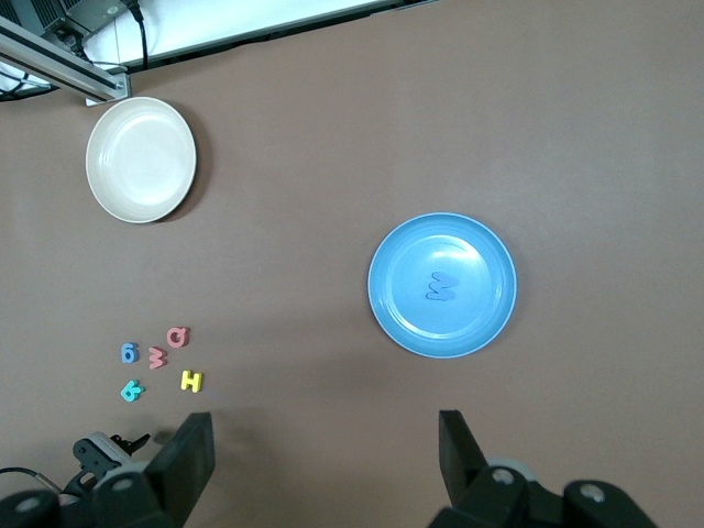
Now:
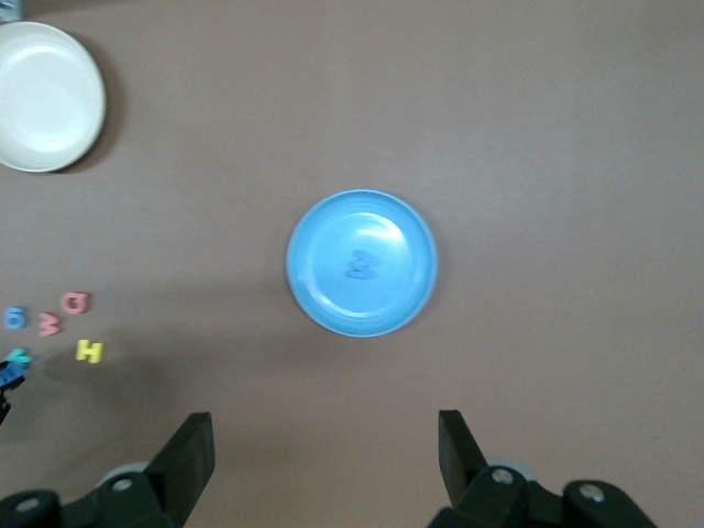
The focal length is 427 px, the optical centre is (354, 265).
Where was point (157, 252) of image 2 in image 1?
[247, 287]
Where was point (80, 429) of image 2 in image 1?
hidden
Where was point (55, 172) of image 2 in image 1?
[157, 221]
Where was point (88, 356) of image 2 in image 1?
[190, 386]
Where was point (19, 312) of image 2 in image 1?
[131, 348]
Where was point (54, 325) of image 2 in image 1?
[161, 358]
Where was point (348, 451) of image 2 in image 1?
[439, 475]
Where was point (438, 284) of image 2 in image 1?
[520, 301]
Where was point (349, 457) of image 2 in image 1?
[440, 481]
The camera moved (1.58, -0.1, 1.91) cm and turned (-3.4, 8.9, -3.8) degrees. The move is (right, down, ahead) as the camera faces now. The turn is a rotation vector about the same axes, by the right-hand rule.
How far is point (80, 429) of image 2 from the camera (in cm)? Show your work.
In image 1: hidden, so can't triangulate
Depth by eye ≈ 64.0 cm
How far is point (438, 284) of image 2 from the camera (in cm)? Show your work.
In image 1: (520, 301)
Lens distortion: small
With the camera's turn undone = (520, 301) rotated by (3.4, -8.9, 3.8) degrees = (445, 283)
Parallax in x = 445 - 438 = 7 px, too small to triangulate
Depth by eye ≈ 58.8 cm
